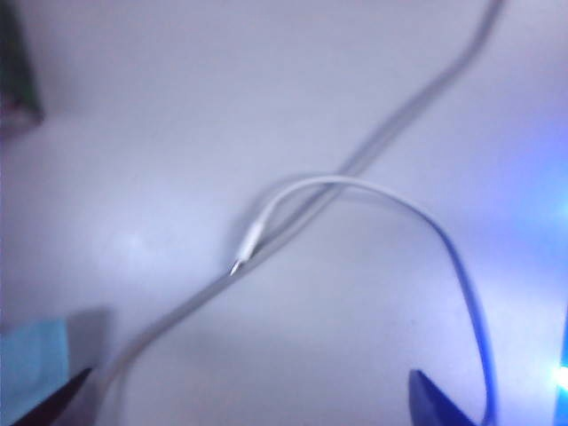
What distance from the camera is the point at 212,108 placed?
0.625 feet

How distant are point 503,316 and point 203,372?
144mm

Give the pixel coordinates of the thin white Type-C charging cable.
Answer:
(332,179)

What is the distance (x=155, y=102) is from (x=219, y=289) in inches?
3.63

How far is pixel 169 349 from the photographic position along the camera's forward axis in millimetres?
183

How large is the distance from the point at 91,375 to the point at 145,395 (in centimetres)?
2.5

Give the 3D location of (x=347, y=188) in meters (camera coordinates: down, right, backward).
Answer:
(-0.012, 0.027, -0.193)

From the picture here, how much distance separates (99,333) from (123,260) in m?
0.03

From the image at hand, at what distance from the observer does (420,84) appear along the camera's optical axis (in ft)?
0.65

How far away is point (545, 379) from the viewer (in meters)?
0.19

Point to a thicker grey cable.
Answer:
(390, 124)

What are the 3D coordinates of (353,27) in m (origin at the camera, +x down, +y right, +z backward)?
(-0.091, 0.030, -0.198)

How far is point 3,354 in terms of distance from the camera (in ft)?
0.47

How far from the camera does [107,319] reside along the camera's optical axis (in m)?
0.18

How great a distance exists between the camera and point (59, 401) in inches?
3.19

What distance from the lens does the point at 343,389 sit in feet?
0.61
